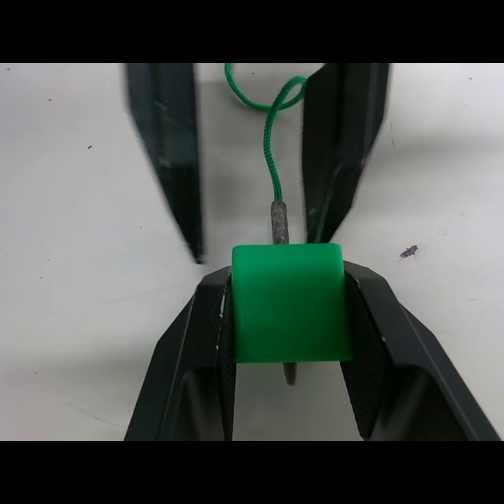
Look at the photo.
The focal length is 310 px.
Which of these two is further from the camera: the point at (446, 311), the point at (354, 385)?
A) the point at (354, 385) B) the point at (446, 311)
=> B
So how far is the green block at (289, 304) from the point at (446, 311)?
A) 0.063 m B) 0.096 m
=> A
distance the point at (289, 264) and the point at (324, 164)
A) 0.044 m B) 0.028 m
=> B
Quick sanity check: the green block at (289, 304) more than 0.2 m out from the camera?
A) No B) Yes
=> A
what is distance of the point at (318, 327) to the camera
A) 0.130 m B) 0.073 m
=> B
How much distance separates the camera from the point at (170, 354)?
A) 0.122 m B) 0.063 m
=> B
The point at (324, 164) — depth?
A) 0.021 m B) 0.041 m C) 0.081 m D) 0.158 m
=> C
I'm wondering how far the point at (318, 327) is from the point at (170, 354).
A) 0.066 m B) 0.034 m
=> B
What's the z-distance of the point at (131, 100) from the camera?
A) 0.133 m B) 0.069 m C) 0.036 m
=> B
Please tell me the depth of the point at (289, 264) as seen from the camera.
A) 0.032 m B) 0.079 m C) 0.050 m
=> B
